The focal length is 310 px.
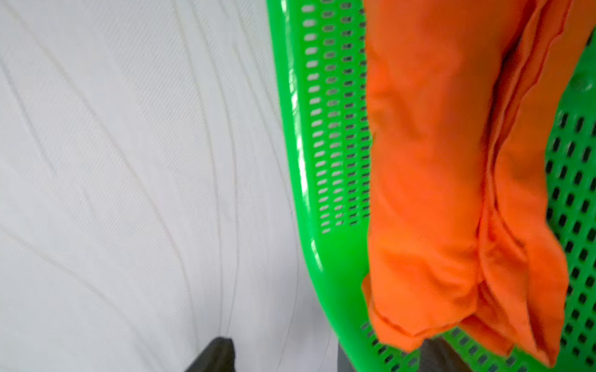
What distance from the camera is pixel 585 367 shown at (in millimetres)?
157

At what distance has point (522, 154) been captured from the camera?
129mm

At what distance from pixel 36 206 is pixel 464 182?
0.325m

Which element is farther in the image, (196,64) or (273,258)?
(273,258)

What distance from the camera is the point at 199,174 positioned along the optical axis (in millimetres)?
323

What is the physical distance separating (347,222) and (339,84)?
0.110m

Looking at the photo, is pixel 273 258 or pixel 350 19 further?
pixel 273 258

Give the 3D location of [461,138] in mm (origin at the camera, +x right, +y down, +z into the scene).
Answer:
(73, -20, 133)

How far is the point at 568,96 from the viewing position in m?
0.135

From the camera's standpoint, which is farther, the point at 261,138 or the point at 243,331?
the point at 243,331

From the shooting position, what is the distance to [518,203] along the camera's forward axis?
136 mm

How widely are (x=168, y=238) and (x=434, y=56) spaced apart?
0.307 metres

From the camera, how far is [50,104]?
9.51 inches

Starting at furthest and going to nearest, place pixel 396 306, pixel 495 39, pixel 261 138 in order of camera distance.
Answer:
pixel 261 138 > pixel 396 306 > pixel 495 39

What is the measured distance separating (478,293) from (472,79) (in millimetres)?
119

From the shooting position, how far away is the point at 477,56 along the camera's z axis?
0.391 feet

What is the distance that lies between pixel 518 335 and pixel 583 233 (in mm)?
61

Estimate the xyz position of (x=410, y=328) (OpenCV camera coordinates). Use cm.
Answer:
(7.0, 8.2, 18.7)

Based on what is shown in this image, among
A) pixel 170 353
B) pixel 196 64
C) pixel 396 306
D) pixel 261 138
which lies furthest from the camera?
pixel 170 353

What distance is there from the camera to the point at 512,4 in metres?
0.113

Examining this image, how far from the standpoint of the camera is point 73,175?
27.0 cm

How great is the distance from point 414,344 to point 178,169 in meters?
0.251

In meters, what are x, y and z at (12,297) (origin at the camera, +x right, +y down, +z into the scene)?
(-0.262, 0.096, 0.296)
